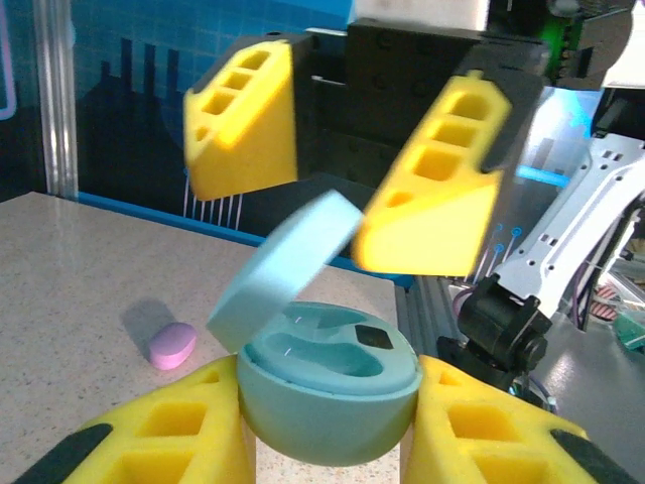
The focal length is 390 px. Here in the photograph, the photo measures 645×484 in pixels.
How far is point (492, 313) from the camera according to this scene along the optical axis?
40.9cm

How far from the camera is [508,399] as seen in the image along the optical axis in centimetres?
6.9

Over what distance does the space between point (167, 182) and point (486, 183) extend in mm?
767

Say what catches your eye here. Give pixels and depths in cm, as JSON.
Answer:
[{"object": "teal charging case", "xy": [328, 397], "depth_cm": 6.4}, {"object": "pinkish-purple earbud", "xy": [172, 345], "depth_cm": 41.9}]

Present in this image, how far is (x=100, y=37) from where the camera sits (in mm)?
678

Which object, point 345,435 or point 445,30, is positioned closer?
point 345,435

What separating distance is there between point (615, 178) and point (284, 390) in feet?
1.466

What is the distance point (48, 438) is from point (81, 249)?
33.5 cm

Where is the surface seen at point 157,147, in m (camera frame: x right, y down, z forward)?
(-0.315, -0.179, 0.746)

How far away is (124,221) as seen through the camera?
0.706 metres

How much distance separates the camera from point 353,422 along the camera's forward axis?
0.066 metres

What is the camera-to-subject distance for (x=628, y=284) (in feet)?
3.161

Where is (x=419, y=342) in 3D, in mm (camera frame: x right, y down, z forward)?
(143, 148, 575)

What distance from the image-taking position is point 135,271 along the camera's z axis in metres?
0.571

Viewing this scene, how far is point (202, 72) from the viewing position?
0.681 metres

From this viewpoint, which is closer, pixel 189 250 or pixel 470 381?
pixel 470 381

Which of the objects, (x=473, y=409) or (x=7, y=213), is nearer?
(x=473, y=409)

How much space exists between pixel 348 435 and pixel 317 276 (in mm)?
607
